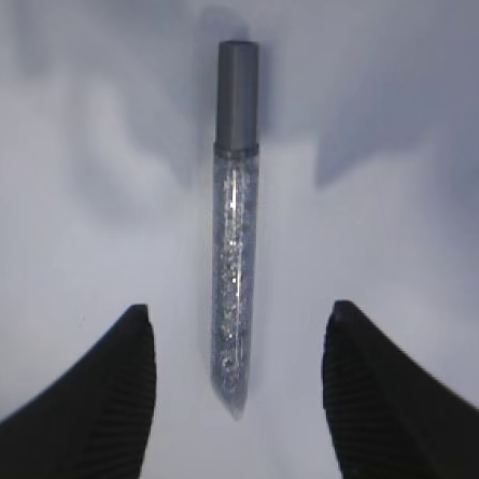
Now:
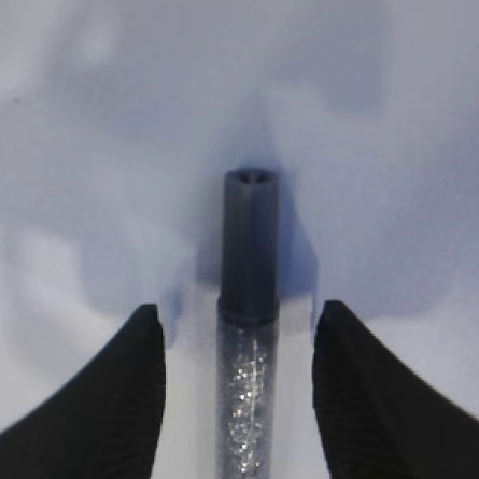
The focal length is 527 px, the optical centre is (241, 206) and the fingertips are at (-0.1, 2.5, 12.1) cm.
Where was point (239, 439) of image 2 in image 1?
[229, 251]
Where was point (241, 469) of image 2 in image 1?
[231, 276]
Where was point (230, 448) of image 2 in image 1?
[223, 257]
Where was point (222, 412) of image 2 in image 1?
[216, 230]
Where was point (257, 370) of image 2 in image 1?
[244, 193]
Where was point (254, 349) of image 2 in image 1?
[242, 177]
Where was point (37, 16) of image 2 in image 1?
out of view
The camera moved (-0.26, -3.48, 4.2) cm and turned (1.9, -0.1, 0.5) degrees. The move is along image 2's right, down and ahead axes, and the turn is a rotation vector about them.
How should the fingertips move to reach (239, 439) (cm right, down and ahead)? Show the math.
Match in image 1: (229, 251)
Lens distortion: small
Without the rotation = (229, 251) rotated by (-1.9, 0.1, -0.5) degrees = (230, 269)
Shift in y = 269 − 439 = -170 px
Pixels from centre = 269 − 206 = 63 px
Depth = (focal length × move down − pixels from centre × move ahead) ÷ shift = (527 × (-3.48) − 63 × 4.2) ÷ (-170) = (-1833.96 − 264.6) ÷ (-170) = -2098.56 ÷ (-170) = 12.3 cm
Right of the camera = (x − centre x) × depth ÷ focal length = (239 − 241) × 12.3 ÷ 527 = 0.0 cm
Down from the camera = (y − centre y) × depth ÷ focal length = (439 − 206) × 12.3 ÷ 527 = 5.4 cm
From the fingertips = (right, down, depth) − fingertips = (0.0, 5.4, 12.3) − (-0.1, 2.5, 12.1) = (0.1, 2.9, 0.2) cm
Between the fingers? no
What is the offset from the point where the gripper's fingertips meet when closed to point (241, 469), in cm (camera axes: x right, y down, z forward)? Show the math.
Match in image 1: (231, 276)
Lens distortion: small
Without the rotation = (231, 276) rotated by (-1.9, 0.1, -0.5) degrees = (233, 294)
Shift in y = 294 − 469 = -175 px
Pixels from centre = 294 − 206 = 88 px
Depth = (focal length × move down − pixels from centre × move ahead) ÷ shift = (527 × (-3.48) − 88 × 4.2) ÷ (-175) = (-1833.96 − 369.6) ÷ (-175) = -2203.56 ÷ (-175) = 12.6 cm
Right of the camera = (x − centre x) × depth ÷ focal length = (241 − 241) × 12.6 ÷ 527 = 0.0 cm
Down from the camera = (y − centre y) × depth ÷ focal length = (469 − 206) × 12.6 ÷ 527 = 6.3 cm
From the fingertips = (right, down, depth) − fingertips = (0.0, 6.3, 12.6) − (-0.1, 2.5, 12.1) = (0.1, 3.8, 0.5) cm
Between the fingers? no
